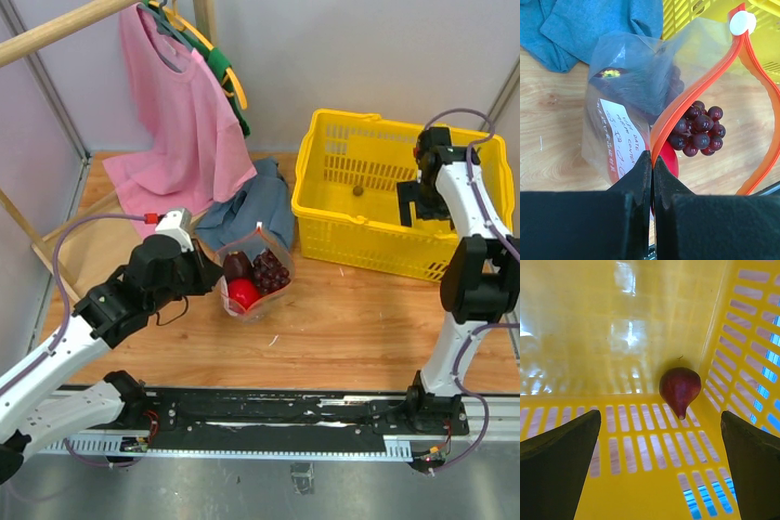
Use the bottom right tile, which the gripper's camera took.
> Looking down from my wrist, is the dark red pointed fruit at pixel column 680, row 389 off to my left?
no
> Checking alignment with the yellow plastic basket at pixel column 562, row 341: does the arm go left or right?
Looks like left.
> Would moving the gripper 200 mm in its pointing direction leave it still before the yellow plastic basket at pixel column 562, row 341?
no
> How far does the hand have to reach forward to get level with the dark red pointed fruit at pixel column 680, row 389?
Around 73 mm forward.
